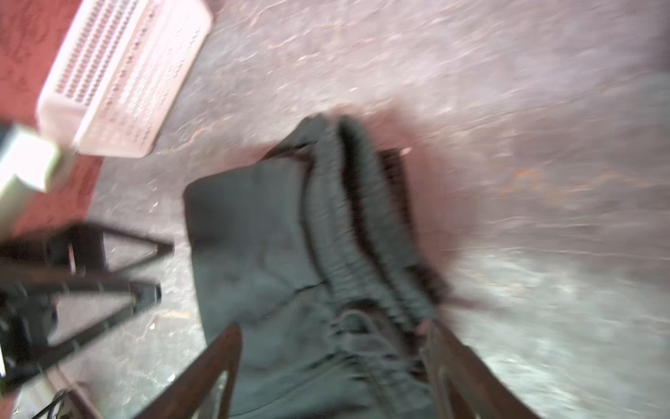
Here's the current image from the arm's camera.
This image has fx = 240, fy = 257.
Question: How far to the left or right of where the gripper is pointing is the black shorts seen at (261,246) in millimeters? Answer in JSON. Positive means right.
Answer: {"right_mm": -61}

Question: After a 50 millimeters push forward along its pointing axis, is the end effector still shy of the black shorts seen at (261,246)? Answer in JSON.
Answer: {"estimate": true}

